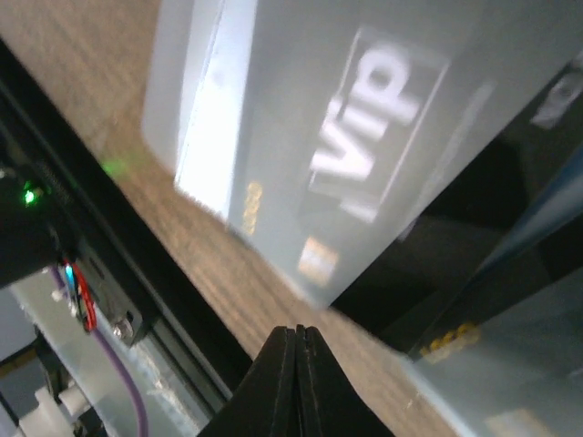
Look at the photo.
- foreground pick, pixel (383, 265) vs pixel (25, 127): Pixel (383, 265).
- pixel (226, 36) distance from viewpoint: 7.1 cm.
- pixel (457, 405) range from camera: 8.0 cm.
